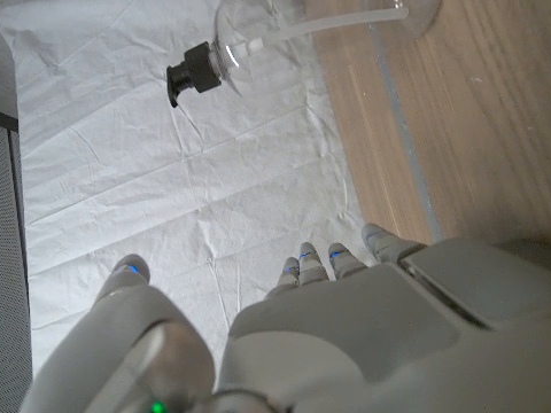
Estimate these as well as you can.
**Given the spot at pixel x=380, y=171 and the spot at pixel x=129, y=176, return the one closer to the camera.**
spot at pixel x=380, y=171

**Check: the spot at pixel x=137, y=228 nearer than 100 cm to camera? (Y/N)**
Y

**which is nearer, the spot at pixel x=110, y=44 or the spot at pixel x=268, y=270**
spot at pixel x=268, y=270

**I want to know how far the spot at pixel x=68, y=297 is from the camera. Use centimetres. Just the number.**
55.8

**The spot at pixel x=146, y=91 is how far from the camera? Use centimetres. Just the number.**
60.5

